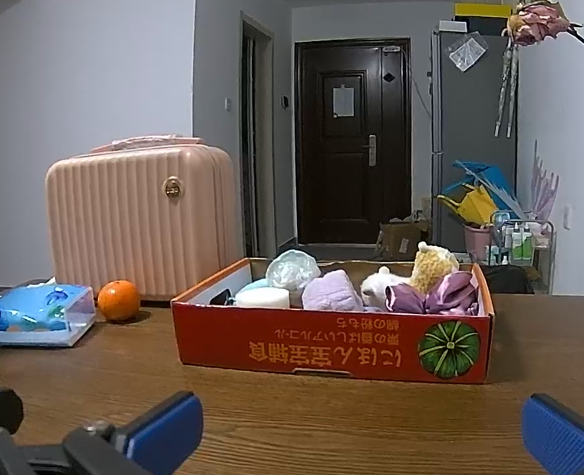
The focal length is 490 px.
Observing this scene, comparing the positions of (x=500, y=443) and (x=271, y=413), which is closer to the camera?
(x=500, y=443)

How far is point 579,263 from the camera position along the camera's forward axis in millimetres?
1610

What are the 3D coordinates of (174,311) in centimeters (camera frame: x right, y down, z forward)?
(-12.7, 7.7, 51.6)

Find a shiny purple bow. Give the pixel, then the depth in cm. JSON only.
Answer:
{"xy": [434, 296], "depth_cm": 53.4}

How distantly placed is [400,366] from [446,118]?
285.0 centimetres

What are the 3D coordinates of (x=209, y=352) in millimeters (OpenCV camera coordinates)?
(-90, 120, 513)

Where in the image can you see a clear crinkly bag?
(292, 269)

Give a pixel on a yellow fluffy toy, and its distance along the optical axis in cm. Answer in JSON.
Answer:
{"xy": [434, 262], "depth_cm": 57.0}

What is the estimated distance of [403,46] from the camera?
4.632m

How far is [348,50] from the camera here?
188.51 inches

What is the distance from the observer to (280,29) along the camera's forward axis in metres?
4.595

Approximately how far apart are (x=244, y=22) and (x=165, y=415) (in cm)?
400.6

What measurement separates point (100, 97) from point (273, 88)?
1.768 m

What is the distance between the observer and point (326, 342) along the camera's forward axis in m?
0.470

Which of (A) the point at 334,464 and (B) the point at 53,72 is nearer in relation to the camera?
(A) the point at 334,464

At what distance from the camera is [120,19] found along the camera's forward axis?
9.773 ft

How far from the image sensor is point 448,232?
10.301 feet

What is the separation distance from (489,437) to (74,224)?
67.8 centimetres

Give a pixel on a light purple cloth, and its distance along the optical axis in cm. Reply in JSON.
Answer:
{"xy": [333, 293], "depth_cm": 50.5}

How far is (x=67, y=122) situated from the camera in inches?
125.74

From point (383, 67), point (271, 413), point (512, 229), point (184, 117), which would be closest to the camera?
point (271, 413)
